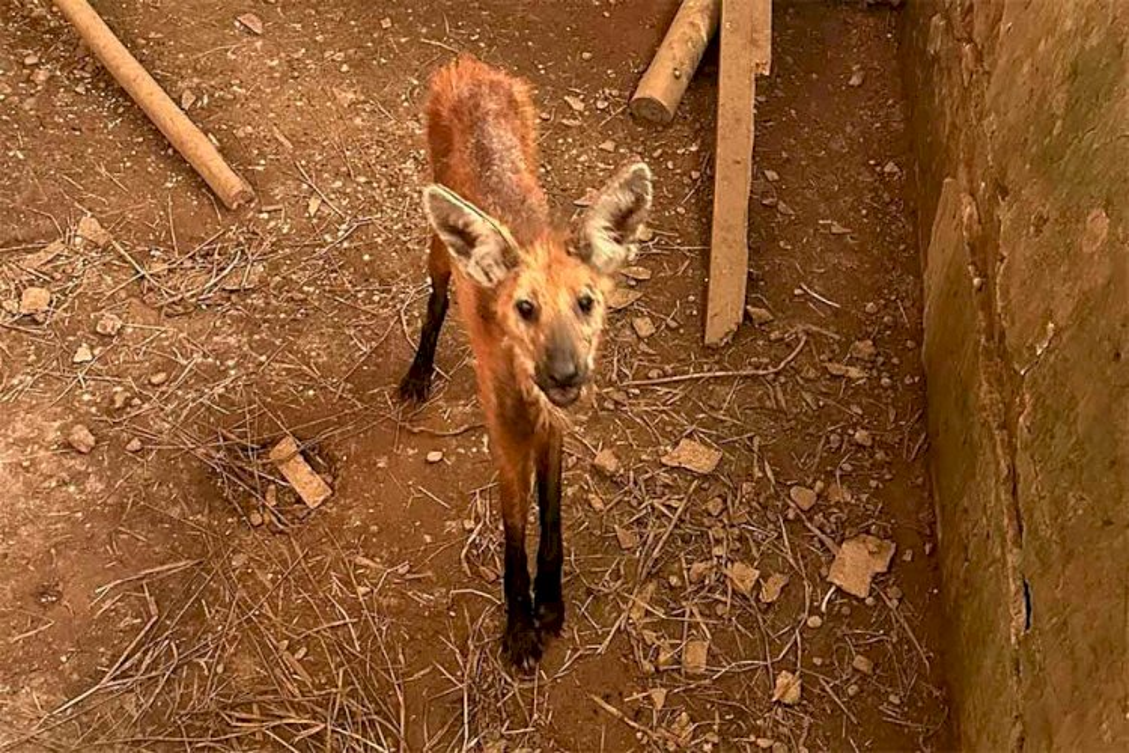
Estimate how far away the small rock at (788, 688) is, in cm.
396.5
